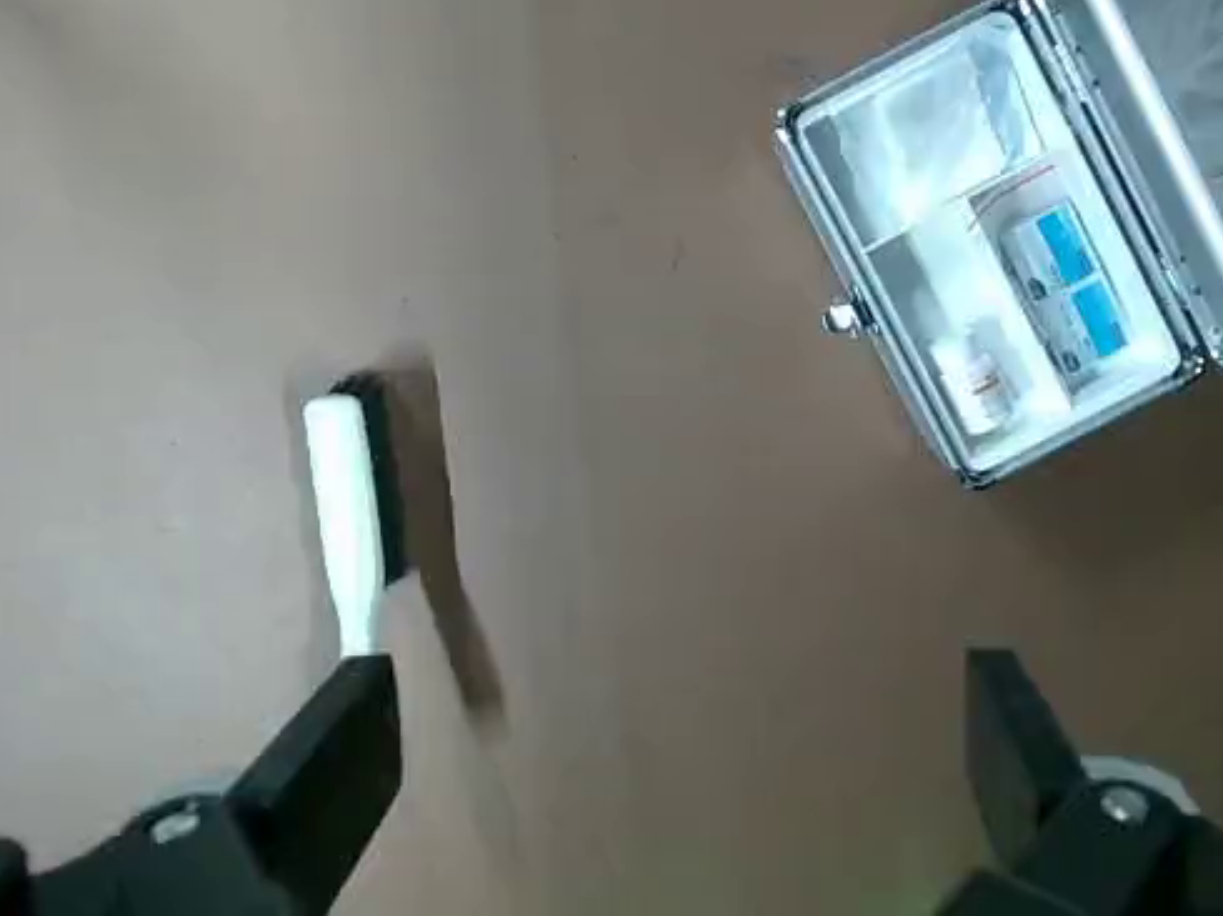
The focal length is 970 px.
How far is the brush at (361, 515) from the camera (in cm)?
68.4
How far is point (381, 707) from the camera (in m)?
0.134
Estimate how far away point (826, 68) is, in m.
0.665
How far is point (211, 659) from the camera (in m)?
0.697
